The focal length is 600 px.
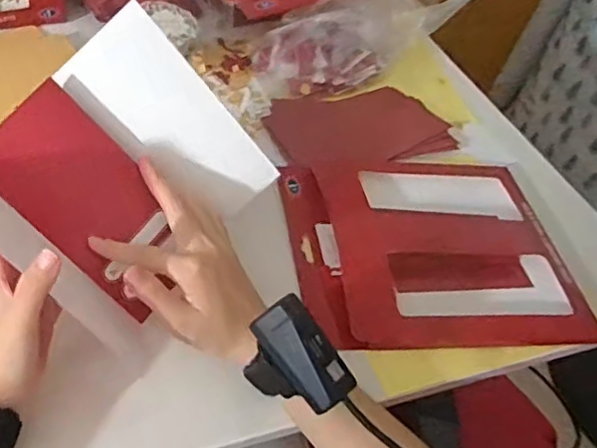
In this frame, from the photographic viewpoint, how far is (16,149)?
392mm

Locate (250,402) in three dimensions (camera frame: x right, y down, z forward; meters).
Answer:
(-0.037, 0.131, 0.439)

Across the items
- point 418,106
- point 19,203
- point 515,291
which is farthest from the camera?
point 418,106

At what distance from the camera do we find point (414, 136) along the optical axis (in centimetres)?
67.1

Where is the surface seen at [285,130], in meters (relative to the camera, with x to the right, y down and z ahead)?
(-0.018, -0.095, 0.623)

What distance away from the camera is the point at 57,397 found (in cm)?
39.1

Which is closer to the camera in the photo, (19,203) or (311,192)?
(19,203)

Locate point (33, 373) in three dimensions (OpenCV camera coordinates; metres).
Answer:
(-0.165, 0.094, 0.346)

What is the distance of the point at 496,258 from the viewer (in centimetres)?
58.0

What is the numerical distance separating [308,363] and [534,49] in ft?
4.40

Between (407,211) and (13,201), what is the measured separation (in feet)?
1.19

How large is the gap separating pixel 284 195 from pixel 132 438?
0.863 ft

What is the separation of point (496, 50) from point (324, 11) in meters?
0.99

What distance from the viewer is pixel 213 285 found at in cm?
40.4

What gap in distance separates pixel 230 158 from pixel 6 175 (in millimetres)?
173

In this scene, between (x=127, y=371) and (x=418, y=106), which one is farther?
(x=418, y=106)

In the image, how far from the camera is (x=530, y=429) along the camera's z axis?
820 millimetres

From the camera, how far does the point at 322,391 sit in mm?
372

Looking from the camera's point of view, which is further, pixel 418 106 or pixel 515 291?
pixel 418 106

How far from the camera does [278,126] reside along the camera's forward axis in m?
0.62

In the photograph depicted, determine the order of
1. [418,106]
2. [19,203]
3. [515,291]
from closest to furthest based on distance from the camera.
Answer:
[19,203] → [515,291] → [418,106]

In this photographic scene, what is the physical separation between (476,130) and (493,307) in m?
0.23

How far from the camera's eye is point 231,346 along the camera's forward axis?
0.41m
